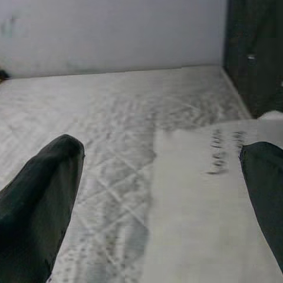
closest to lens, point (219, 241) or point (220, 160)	Point (219, 241)
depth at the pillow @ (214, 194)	14.0 inches
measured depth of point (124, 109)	37.2 inches
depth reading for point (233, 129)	19.1 inches
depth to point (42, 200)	2.5 inches
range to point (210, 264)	11.2 inches
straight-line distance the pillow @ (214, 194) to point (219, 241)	3.0 inches
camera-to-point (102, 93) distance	43.2 inches
